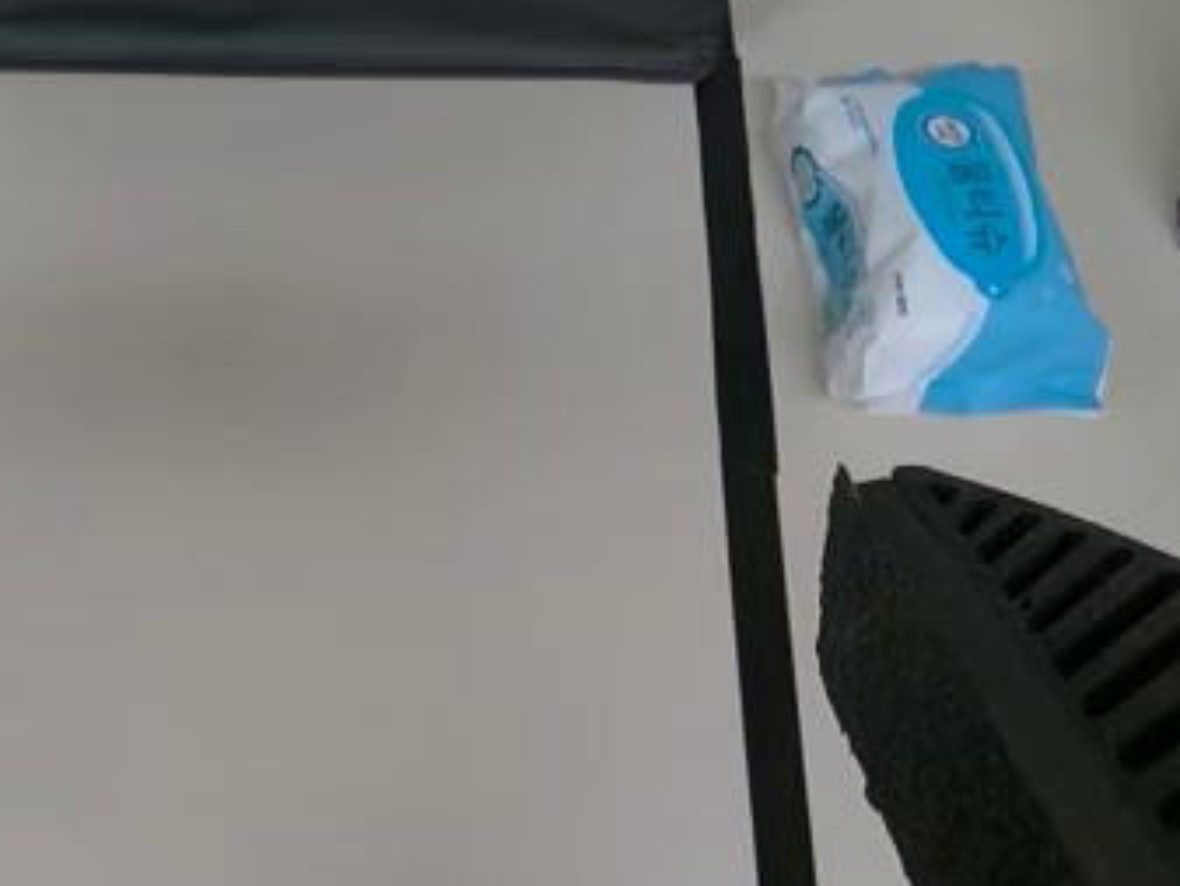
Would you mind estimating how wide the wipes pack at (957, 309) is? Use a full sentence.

For the wipes pack at (957, 309), the width is 7.8 cm.

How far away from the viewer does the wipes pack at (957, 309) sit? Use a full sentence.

From where the picture was taken, the wipes pack at (957, 309) is about 43.9 cm away.

